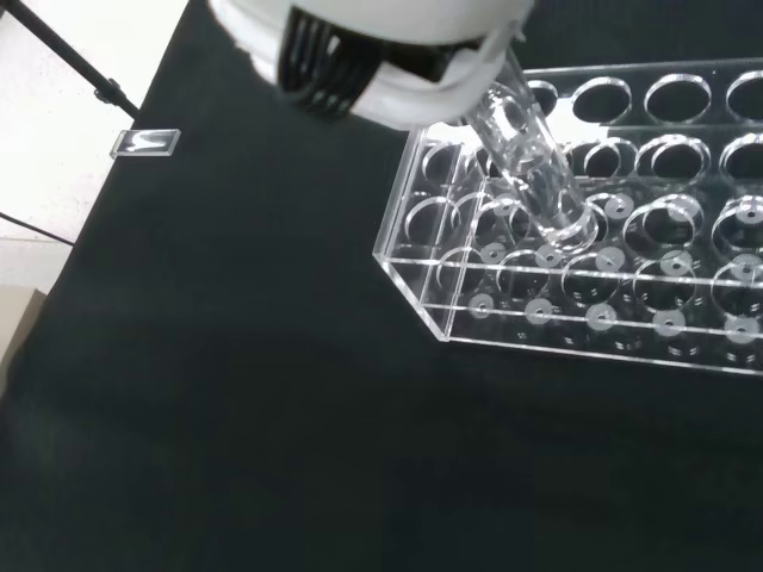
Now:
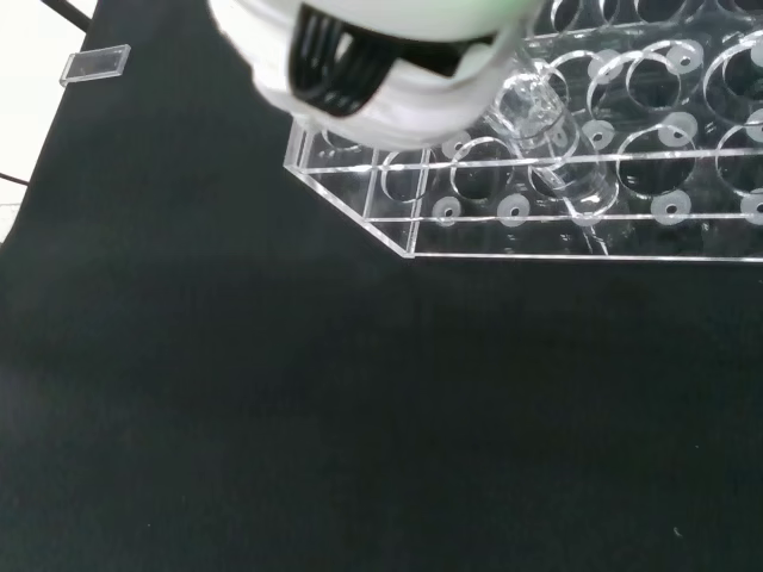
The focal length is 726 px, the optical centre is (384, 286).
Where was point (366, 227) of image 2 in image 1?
[419, 311]
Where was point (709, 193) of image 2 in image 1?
[702, 313]
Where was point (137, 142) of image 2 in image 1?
[187, 217]
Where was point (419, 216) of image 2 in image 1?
[456, 305]
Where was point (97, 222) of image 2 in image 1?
[143, 284]
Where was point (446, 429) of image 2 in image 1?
[474, 492]
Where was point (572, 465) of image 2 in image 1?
[584, 528]
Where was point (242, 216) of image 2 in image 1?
[288, 292]
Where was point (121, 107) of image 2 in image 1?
[172, 184]
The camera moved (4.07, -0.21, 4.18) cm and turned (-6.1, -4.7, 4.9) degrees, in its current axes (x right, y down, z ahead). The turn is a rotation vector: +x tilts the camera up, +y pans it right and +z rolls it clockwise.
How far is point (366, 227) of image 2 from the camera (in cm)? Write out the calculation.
Match in image 1: (419, 311)
Lens distortion: small
Without the rotation = (419, 311) rotated by (6.1, 4.7, -4.9) degrees = (478, 228)
Shift in x = 478 − 366 = 112 px
Pixels from centre = 478 − 384 = 94 px
Depth = (focal length × move right − pixels from centre × move ahead) / shift = (726 × 4.07 − 94 × 4.18) / 112 = (2954.82 − 392.92) / 112 = 2561.9 / 112 = 22.9 cm
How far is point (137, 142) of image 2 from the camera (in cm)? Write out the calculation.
Match in image 1: (187, 217)
Lens distortion: small
Without the rotation = (187, 217) rotated by (6.1, 4.7, -4.9) degrees = (239, 155)
Shift in x = 239 − 137 = 102 px
Pixels from centre = 239 − 384 = -145 px
Depth = (focal length × move right − pixels from centre × move ahead) / shift = (726 × 4.07 − (-145) × 4.18) / 102 = (2954.82 − (-606.1)) / 102 = 3560.92 / 102 = 34.9 cm
